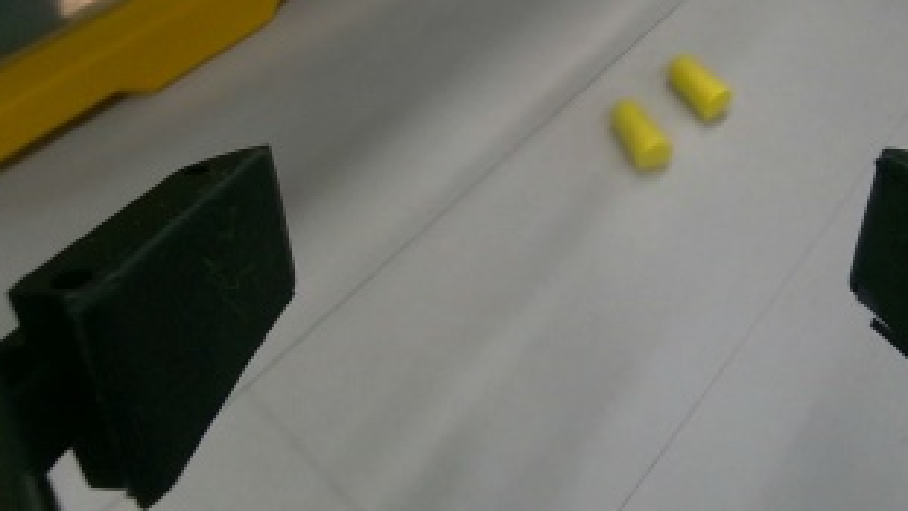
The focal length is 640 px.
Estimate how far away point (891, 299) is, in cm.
8.5
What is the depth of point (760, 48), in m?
0.239
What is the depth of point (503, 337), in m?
0.177
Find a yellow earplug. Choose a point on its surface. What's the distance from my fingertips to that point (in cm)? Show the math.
Where the fingertips would meet: at (556, 203), depth ≈ 10.8 cm
Yellow earplug: at (646, 144), depth ≈ 20.1 cm
Forward = object depth - fingertip depth = 20.1 - 10.8 = 9.3 cm
Right of the fingertips ≈ 3.3 cm
Down from the fingertips ≈ -2.3 cm
Straight-line distance = √(forward² + right² + down²) = √(9.3² + 3.3² + (-2.3)²) = 10.1 cm
